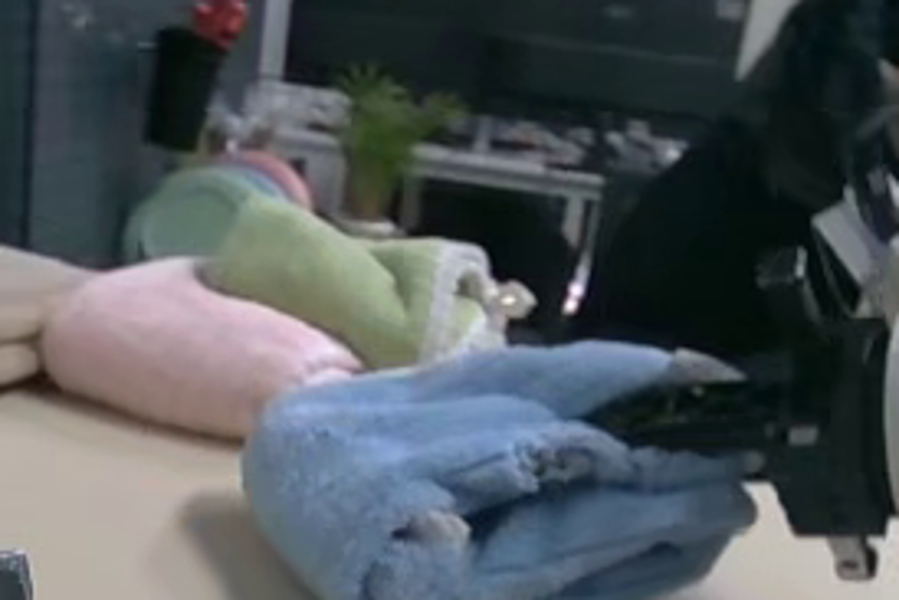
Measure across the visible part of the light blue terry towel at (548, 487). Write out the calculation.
Actual size ≈ 13.3 cm
Opposite edges: (273, 543), (701, 457)
Size in the image = √((701 - 273)² + (543 - 457)²) = 437 px
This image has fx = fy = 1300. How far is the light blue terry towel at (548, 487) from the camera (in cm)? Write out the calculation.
Depth = focal length × actual size / size in the image = 1300 × 13.3 / 437 = 39.6 cm
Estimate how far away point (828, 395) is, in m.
0.361
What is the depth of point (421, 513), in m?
0.375
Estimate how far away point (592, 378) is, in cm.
42.8
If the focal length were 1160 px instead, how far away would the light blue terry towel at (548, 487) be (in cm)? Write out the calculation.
Depth = focal length × actual size / size in the image = 1160 × 13.3 / 437 = 35.3 cm
